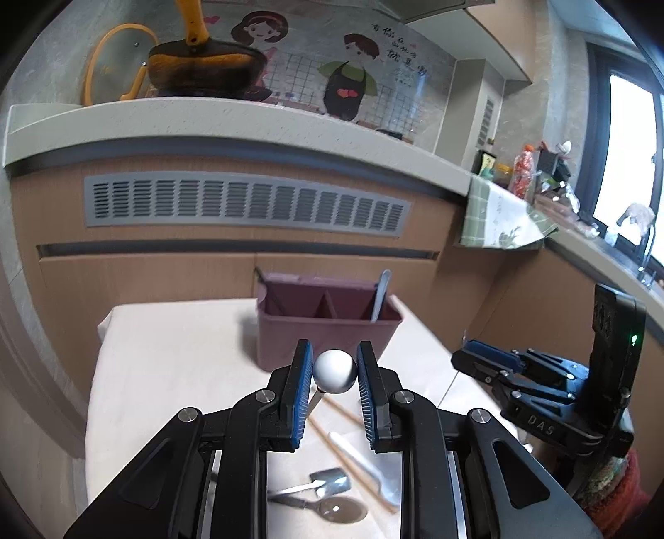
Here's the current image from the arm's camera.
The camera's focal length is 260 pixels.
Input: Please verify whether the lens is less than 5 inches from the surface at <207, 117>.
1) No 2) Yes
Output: 1
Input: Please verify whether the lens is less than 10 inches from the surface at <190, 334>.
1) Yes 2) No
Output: 2
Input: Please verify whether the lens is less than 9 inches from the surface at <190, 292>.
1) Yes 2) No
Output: 2
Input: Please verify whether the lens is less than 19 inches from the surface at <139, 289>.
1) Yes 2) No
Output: 1
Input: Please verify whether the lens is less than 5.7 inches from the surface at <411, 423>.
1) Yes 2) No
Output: 1
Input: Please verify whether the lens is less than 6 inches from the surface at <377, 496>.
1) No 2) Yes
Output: 1
